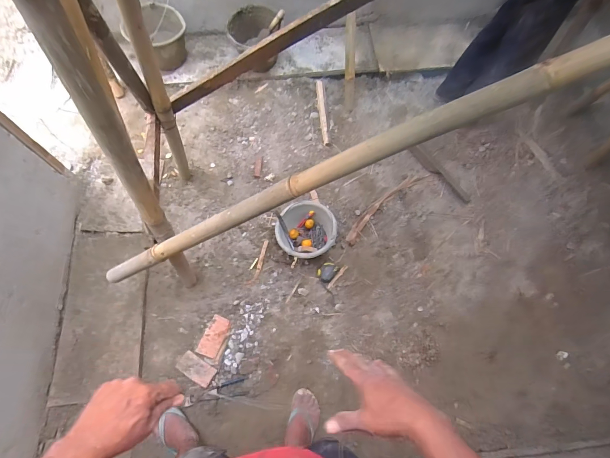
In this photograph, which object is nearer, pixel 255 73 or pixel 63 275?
pixel 63 275

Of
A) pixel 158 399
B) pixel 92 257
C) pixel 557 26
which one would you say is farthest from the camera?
pixel 92 257

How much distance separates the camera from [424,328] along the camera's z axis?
4.512 ft

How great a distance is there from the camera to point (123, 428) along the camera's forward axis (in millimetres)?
406

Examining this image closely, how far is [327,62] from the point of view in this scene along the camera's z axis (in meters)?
1.847

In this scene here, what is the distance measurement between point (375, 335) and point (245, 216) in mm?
832

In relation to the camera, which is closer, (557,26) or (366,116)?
(557,26)

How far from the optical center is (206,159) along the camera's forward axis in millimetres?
1653

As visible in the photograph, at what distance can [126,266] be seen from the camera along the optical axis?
1061 mm

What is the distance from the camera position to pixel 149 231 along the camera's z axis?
98.7 centimetres

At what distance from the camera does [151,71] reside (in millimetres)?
1031

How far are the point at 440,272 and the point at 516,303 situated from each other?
1.063ft

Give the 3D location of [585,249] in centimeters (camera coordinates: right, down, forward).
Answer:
(132.7, 9.5, 154.2)

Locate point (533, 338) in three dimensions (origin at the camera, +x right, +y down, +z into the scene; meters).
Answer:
(0.935, 0.450, 1.336)

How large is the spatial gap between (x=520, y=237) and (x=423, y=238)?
17.80 inches

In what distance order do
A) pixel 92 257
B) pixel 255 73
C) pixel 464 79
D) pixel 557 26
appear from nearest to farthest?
pixel 557 26 → pixel 92 257 → pixel 464 79 → pixel 255 73

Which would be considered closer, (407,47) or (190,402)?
(190,402)

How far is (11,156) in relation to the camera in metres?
1.153

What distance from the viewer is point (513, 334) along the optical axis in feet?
4.367

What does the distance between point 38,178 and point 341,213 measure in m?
1.253

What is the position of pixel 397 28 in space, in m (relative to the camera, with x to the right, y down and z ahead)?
(0.562, -1.218, 1.975)

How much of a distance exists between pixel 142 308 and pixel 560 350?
175.0 centimetres

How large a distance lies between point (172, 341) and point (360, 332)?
2.510 ft
